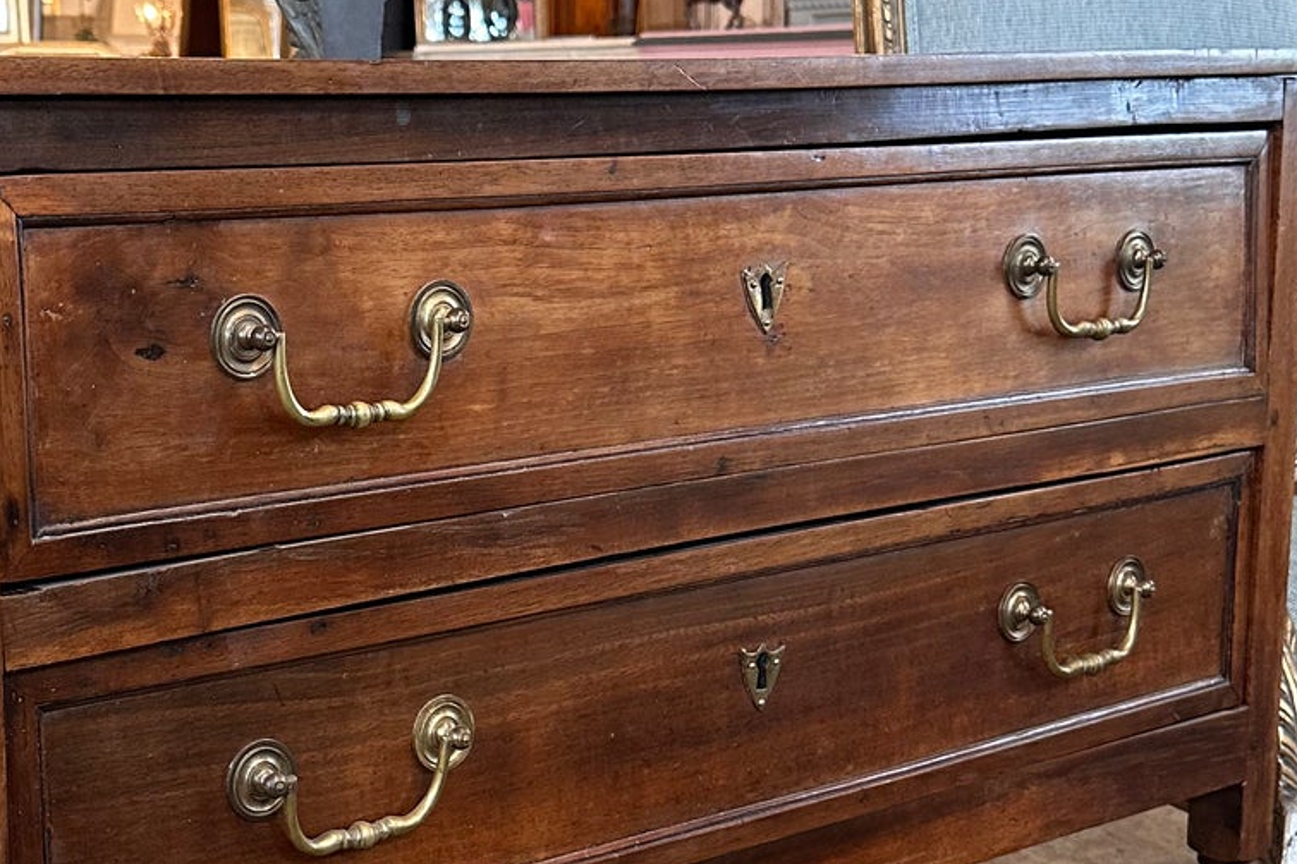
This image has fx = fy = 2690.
Q1. Roughly how far is the point at (808, 440) from the upper drawer at (591, 332) in the actual scene, in m? Format: JSON
A1. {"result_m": 0.2}

Q2. Roughly how far is the lower drawer at (579, 732) from the wooden chest of drawers at (361, 583) in the actual scene, in m? Format: JSON
A2. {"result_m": 0.2}

Q3. Roughly how far is the point at (1160, 136) from the point at (370, 449) in the actual scene, in m? Format: JSON
A3. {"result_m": 0.7}

Q4. 0.8 m: is the wooden chest of drawers at (361, 583) farther than that from the camera? Format: JSON
A4. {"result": true}

Q5. Which one is deeper in the image, the point at (1160, 136) or the point at (260, 330)? Format: JSON
A5. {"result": "point at (1160, 136)"}

